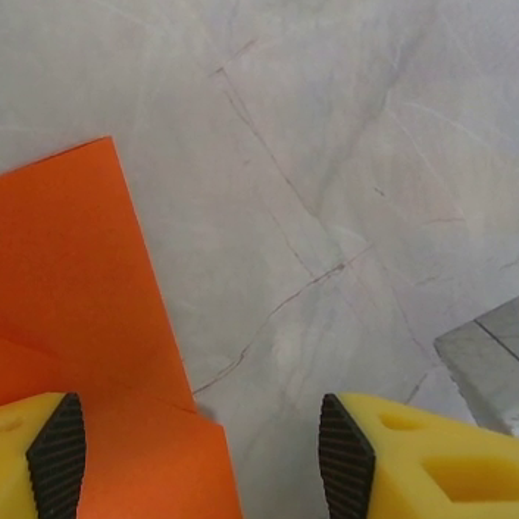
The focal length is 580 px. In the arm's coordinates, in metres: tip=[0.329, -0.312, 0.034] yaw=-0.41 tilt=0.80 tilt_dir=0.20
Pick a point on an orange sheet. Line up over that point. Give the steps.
Orange sheet: at (31, 258)
Spot straight below the gripper: (149, 400)
Offset right in the picture ≈ -0.022 m
Offset up in the picture ≈ 0.028 m
Picture right, in the arm's axes = (cos(yaw), sin(yaw)) = (cos(-0.41), sin(-0.41)) = (0.917, -0.399)
Picture up, in the arm's axes = (-sin(yaw), cos(yaw)) = (0.399, 0.917)
Move = offset right × picture right + offset up × picture up = -0.022 × (0.917, -0.399) + 0.028 × (0.399, 0.917) = (-0.009, 0.034) m
Goal = tip + move = (0.329, -0.312) + (-0.009, 0.034) = (0.320, -0.278) m
Distance to move = √((-0.009)² + 0.034²) = 0.035 m
Lined up before moving (within 0.02 m)? 0.035 ≥ 0.02, so no
